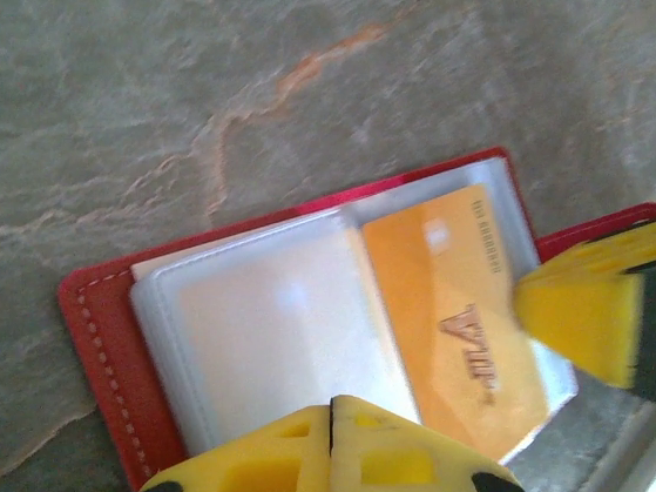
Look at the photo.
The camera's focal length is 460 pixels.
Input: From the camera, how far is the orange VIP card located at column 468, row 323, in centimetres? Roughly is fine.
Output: Close to 14 centimetres.
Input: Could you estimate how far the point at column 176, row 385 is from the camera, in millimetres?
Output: It's 92 millimetres away.
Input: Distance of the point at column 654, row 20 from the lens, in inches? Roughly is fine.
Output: The point at column 654, row 20 sits about 13 inches away.
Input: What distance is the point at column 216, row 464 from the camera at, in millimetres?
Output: Approximately 66 millimetres.
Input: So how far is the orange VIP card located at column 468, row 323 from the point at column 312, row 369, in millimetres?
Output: roughly 59 millimetres
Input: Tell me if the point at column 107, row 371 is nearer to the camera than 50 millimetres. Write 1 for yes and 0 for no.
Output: 0
